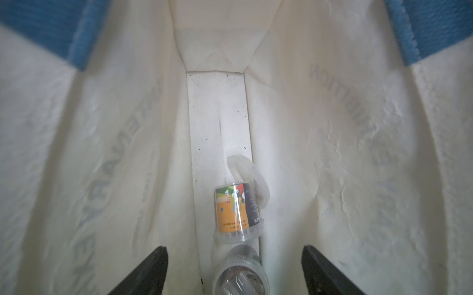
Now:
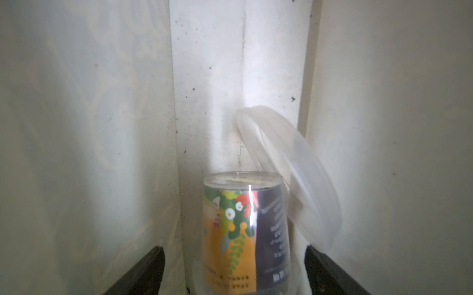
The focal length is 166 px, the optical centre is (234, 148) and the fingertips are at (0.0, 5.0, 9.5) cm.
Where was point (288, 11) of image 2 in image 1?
[236, 115]
